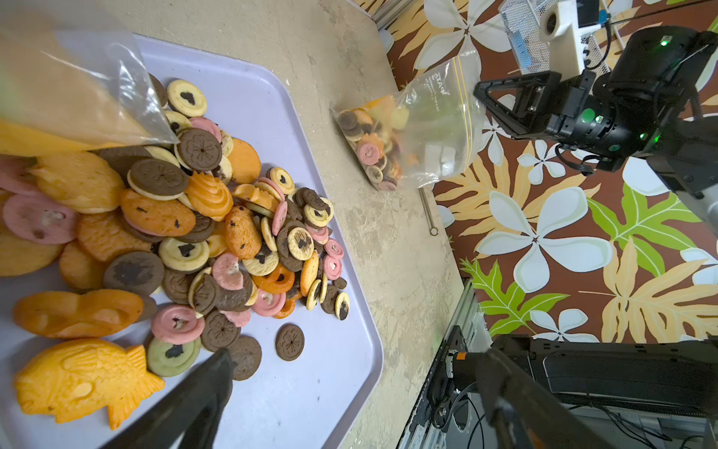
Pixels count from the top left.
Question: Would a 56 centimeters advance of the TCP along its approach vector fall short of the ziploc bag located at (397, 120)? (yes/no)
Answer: No.

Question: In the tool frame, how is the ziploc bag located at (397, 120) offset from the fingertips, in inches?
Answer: 2.3 inches to the right, 1.8 inches up, 12.9 inches forward.

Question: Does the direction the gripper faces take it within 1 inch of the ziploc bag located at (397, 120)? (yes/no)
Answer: No.

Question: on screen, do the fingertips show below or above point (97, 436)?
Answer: Above.

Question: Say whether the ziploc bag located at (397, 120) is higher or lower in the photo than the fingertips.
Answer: Higher.

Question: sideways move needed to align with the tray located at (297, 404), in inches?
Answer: 2.2 inches to the left.

